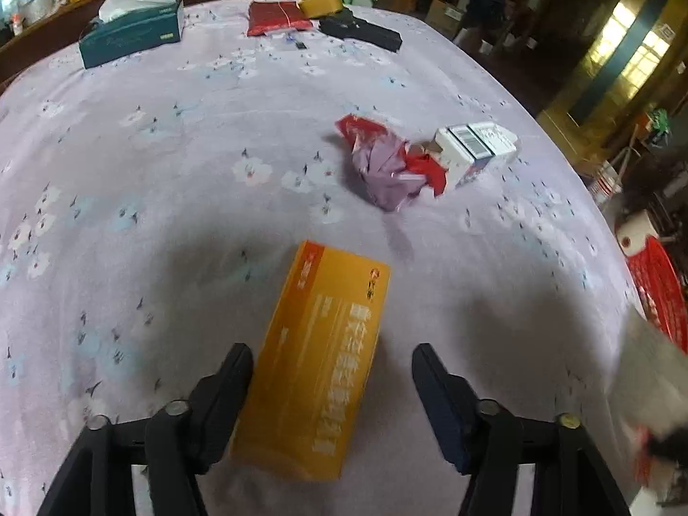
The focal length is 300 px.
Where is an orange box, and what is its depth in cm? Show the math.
Location: (311, 369)
Endpoints: (262, 348), (366, 378)
Apparent span = √((366 - 262)² + (378 - 348)²) = 108 px
Physical span ≈ 4.3 cm
Depth = focal length · physical span / apparent span = 300 · 4.3 / 108 = 11.9 cm
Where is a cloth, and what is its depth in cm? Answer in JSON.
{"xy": [135, 204], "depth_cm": 15.6}
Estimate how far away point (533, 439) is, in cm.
6.1
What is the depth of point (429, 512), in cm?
11.1
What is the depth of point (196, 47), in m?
0.254
